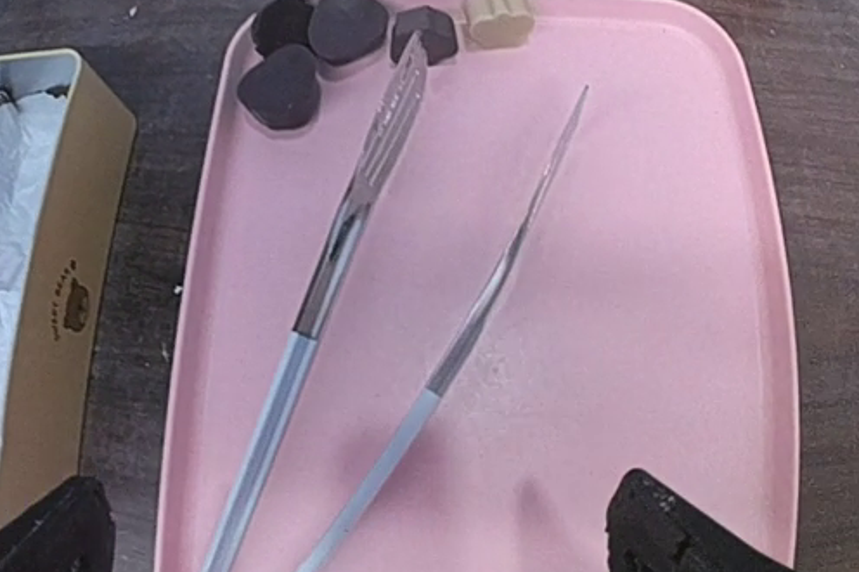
[request] Compared with panning right, does panning the camera left carry less or more chance of the pink tray near x=652, y=241 blocking the middle of the view?
[reply] Less.
[request] Suppose a toy car drives from the pink tray near x=652, y=241 straight to the photo's left side. Does it have to cross the middle of the photo?
[reply] Yes.
